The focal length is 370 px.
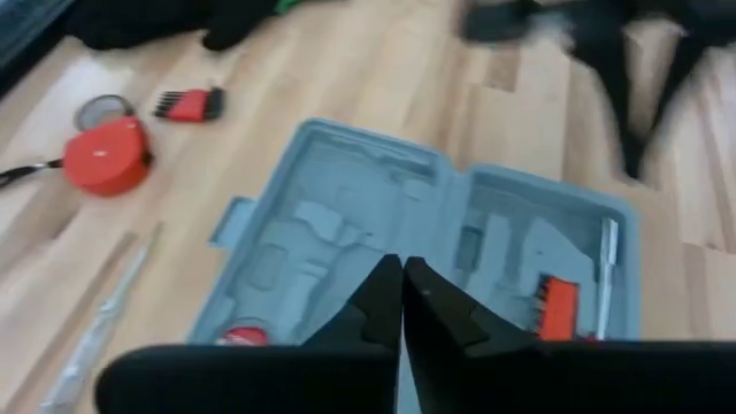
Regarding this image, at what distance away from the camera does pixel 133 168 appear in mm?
286

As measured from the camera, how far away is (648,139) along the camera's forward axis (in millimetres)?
183

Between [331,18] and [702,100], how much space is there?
359 millimetres

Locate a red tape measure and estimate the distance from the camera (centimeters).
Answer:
(106,155), 28.5 centimeters

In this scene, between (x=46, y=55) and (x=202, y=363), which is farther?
(x=46, y=55)

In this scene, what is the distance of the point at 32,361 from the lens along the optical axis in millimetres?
234

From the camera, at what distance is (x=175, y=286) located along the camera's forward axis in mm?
257

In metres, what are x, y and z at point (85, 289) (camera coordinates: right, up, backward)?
(-0.199, -0.055, -0.257)

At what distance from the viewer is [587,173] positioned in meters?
0.297

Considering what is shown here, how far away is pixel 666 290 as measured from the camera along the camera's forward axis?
25.3 centimetres

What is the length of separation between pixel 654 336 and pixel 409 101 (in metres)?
0.252

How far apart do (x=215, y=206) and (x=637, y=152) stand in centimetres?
27.5

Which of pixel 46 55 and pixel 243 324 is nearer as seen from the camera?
pixel 243 324

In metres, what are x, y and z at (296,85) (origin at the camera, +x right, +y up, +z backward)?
(-0.070, 0.116, -0.346)

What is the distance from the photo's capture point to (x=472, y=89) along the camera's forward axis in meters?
0.341

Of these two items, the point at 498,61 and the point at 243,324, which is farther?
the point at 498,61

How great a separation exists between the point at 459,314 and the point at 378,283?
0.020 metres

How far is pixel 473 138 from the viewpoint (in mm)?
315
